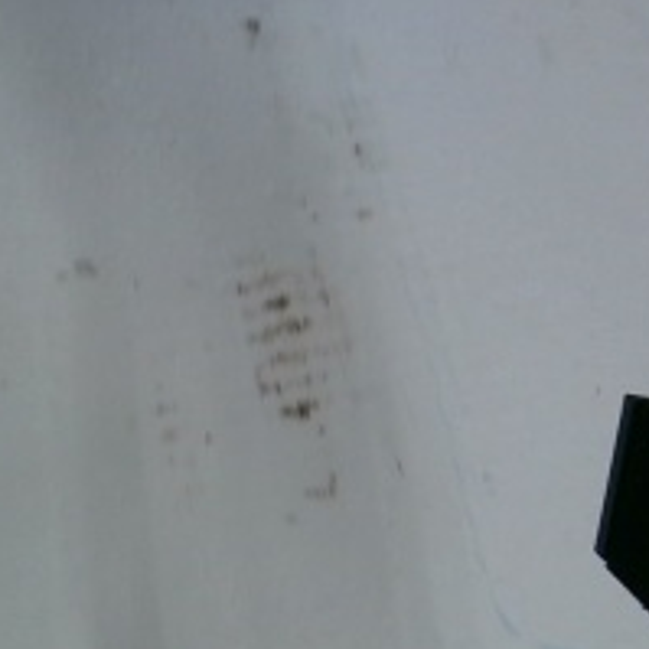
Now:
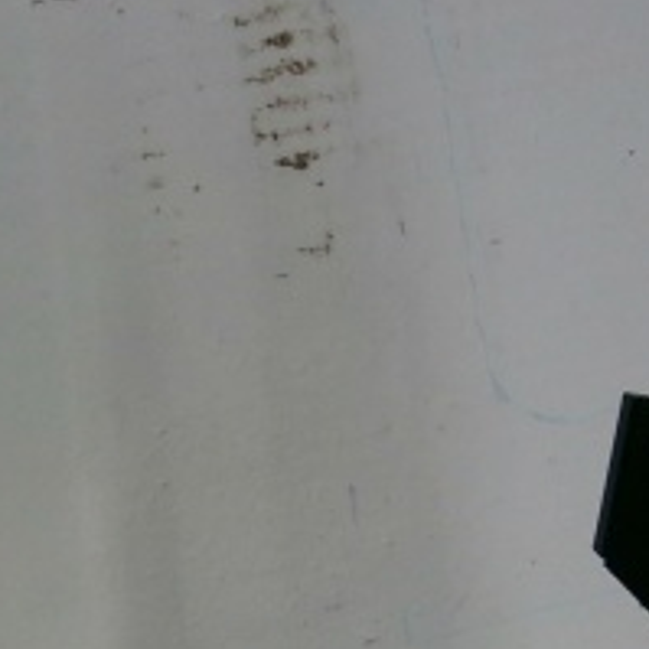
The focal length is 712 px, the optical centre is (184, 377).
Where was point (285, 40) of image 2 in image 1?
[282, 303]
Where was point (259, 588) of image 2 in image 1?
out of view
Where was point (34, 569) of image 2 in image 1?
out of view
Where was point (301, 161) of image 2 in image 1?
[303, 409]
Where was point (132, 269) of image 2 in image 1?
[148, 517]
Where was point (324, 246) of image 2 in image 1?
[329, 489]
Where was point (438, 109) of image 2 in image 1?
[422, 358]
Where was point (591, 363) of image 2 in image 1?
[591, 592]
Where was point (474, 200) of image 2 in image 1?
[463, 440]
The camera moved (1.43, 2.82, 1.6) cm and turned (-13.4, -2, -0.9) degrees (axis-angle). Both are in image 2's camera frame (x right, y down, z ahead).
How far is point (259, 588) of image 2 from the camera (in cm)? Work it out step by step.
In image 1: out of view, so can't triangulate
Depth ≈ 26.2 cm
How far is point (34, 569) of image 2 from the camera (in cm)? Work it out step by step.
In image 1: out of view, so can't triangulate
Depth ≈ 25.0 cm
